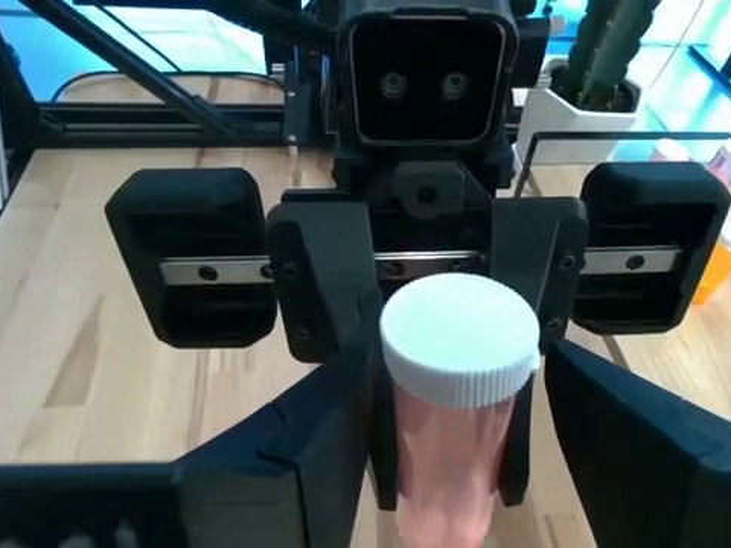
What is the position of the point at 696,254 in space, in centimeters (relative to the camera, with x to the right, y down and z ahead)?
(10.5, -0.6, 14.5)

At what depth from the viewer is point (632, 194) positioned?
5.82 inches

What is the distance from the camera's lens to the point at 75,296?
1.636ft

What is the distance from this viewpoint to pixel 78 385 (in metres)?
0.44

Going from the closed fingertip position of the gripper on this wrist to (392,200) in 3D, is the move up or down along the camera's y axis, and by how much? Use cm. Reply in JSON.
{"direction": "up", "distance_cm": 4.1}

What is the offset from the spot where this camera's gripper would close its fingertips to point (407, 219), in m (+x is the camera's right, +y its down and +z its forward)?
(-0.010, -0.035, 0.045)

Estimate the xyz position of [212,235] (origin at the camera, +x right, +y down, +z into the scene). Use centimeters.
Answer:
(-4.2, -1.1, 14.5)

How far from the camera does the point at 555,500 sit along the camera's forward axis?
38.4 cm

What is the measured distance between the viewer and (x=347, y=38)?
131 mm

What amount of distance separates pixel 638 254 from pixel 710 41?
3790 millimetres

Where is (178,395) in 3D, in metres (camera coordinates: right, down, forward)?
(-0.156, 0.102, 0.436)

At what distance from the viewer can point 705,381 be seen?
29.4cm

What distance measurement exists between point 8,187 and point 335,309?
608 millimetres

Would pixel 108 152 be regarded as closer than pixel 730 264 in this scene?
No

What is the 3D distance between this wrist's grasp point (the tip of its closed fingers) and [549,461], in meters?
0.35

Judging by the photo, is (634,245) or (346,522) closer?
(346,522)

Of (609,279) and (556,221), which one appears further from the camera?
(609,279)

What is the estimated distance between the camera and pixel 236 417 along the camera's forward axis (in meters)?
0.42

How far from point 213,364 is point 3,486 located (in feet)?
1.43

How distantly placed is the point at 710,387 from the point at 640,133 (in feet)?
0.77

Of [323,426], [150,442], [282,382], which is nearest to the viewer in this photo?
[323,426]

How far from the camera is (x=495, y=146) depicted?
15.4 cm

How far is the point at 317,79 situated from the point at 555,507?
0.55 metres

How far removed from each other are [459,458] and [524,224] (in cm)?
7.5

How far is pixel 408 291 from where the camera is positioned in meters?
0.09

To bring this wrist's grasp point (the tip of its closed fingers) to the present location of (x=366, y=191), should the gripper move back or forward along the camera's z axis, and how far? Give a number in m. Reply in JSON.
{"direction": "forward", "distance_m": 0.047}

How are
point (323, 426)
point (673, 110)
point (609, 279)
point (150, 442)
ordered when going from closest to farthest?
point (323, 426) < point (609, 279) < point (150, 442) < point (673, 110)
